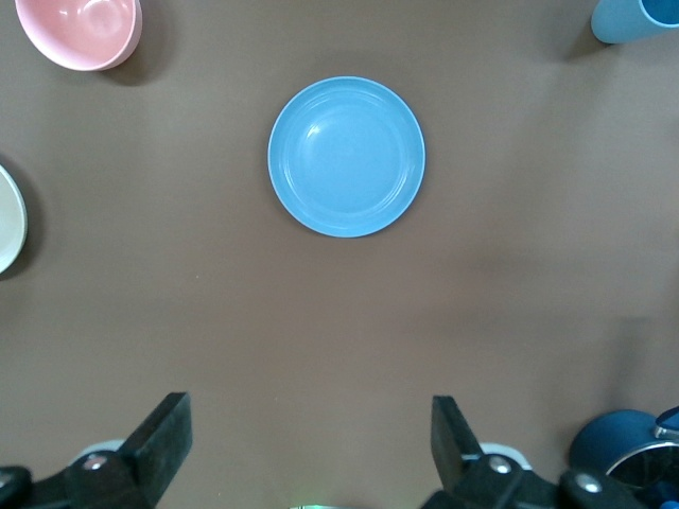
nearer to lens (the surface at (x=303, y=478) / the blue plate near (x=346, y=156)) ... The blue plate near (x=346, y=156).
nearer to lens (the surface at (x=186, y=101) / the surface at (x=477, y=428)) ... The surface at (x=186, y=101).
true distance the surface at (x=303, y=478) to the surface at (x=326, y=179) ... 19 in.
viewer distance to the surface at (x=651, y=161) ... 21 in.
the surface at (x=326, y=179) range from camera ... 21 in.
